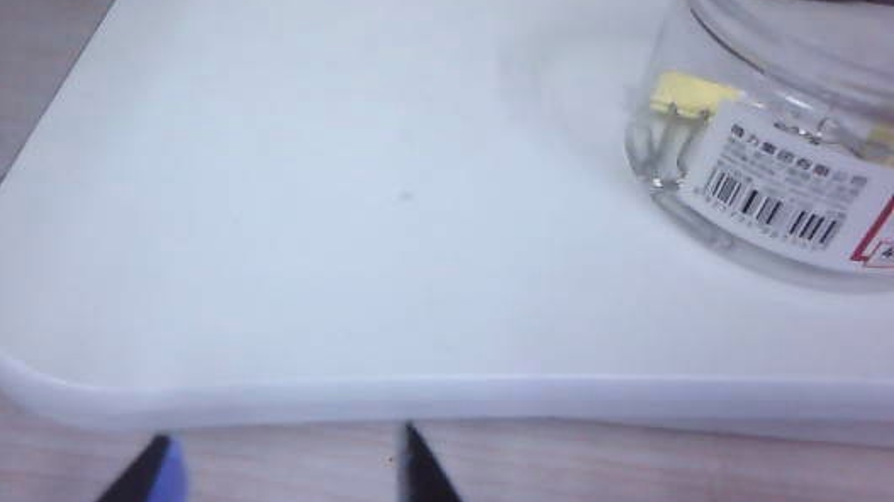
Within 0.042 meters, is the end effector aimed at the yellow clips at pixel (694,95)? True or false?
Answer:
false
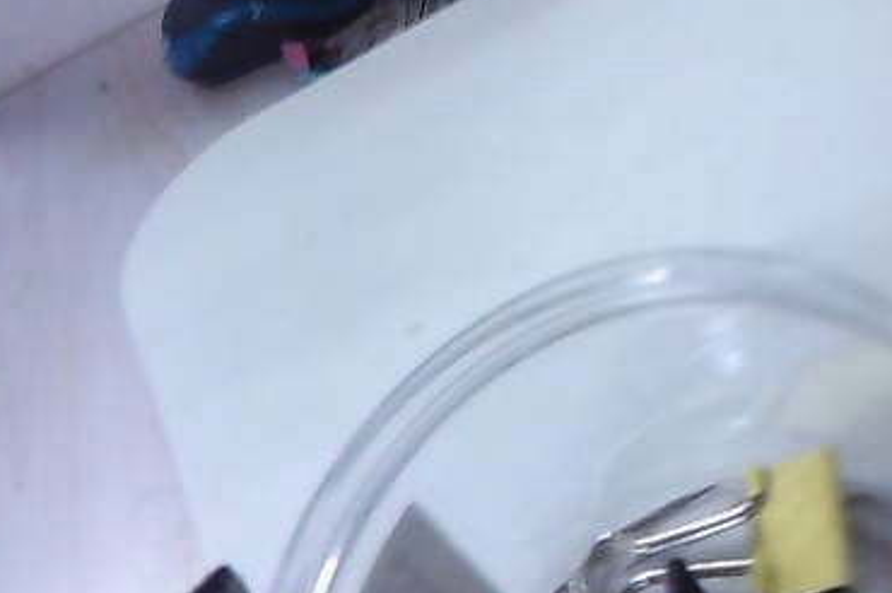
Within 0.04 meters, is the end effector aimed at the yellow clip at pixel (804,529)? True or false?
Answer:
false
